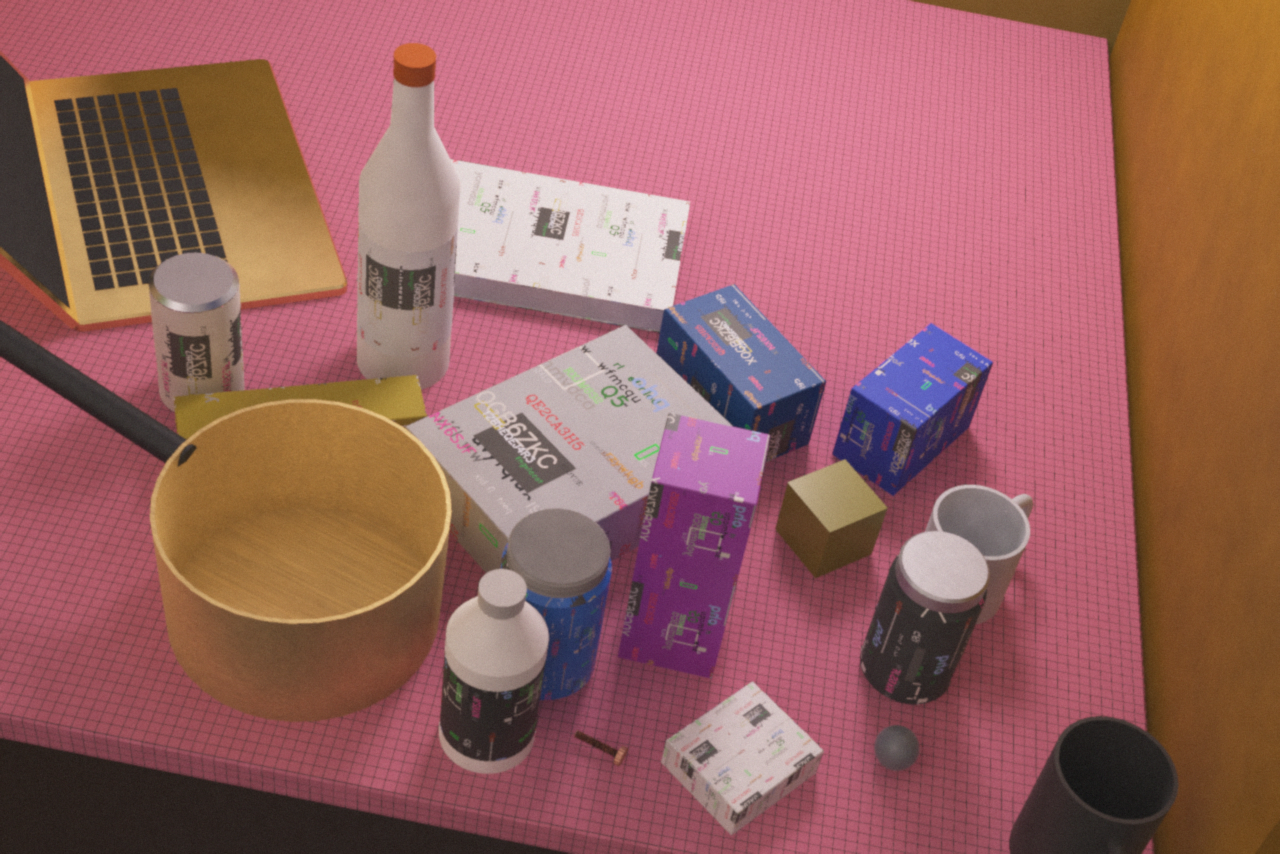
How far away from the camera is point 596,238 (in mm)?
1573

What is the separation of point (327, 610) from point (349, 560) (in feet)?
0.160

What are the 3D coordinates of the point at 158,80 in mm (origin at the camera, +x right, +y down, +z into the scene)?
(-452, -325, 1675)

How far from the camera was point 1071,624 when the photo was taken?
1369 millimetres

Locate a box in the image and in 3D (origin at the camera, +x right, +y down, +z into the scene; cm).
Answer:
(911, 408), at (21.3, -1.4, 139.9)

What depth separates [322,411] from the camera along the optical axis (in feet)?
4.200

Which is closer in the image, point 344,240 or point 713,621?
point 713,621

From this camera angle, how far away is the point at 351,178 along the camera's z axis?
5.348 feet

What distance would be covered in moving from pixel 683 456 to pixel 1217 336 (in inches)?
18.05

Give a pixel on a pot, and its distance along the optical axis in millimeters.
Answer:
[284, 545], 1323 millimeters

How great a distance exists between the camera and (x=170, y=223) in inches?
60.63

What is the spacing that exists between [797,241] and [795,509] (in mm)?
369

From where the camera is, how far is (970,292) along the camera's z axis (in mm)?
1627

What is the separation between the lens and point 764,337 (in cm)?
144.0

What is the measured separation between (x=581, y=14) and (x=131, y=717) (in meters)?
0.945

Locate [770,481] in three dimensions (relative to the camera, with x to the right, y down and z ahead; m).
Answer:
(0.105, 0.044, 1.434)

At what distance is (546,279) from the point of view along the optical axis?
1528 millimetres

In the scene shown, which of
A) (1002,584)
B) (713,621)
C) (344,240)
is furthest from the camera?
(344,240)

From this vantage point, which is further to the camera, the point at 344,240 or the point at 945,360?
the point at 344,240
